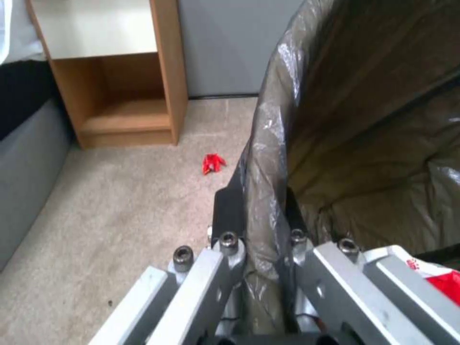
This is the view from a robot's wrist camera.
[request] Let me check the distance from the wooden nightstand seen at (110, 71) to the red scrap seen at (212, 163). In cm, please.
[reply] My estimate is 68.5 cm.
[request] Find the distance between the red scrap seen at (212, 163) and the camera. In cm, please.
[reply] The red scrap seen at (212, 163) sits about 85.4 cm away.
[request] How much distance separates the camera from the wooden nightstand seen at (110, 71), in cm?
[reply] Approximately 115.1 cm.
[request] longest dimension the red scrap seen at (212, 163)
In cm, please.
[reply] My estimate is 8.5 cm.
